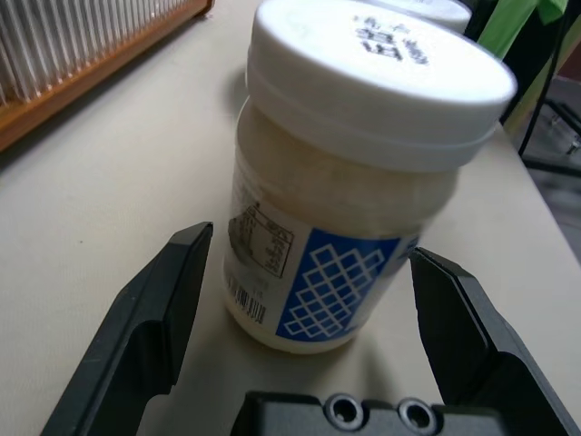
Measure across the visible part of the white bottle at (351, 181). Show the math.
True size: about 5.3 cm
Opposite edges: (236, 160), (447, 200)
Size in the image = sqrt((447 - 236)^2 + (200 - 160)^2) = 215 px
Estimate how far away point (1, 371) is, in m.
0.105
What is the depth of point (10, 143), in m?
0.162
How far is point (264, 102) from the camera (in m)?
0.072
